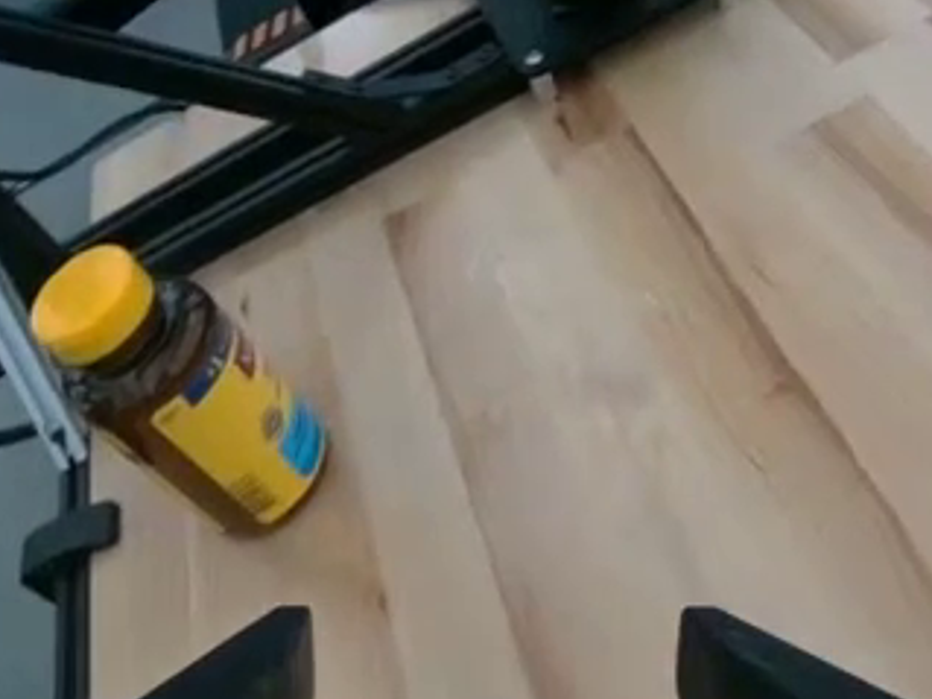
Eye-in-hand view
- the yellow-capped amber bottle size along longest axis (inches): 5.5
- object width the yellow-capped amber bottle (inches): 2.6
- camera range to the yellow-capped amber bottle (inches): 14.4
- the yellow cap physical width (inches): 1.8
- camera depth of the yellow cap (inches): 13.9
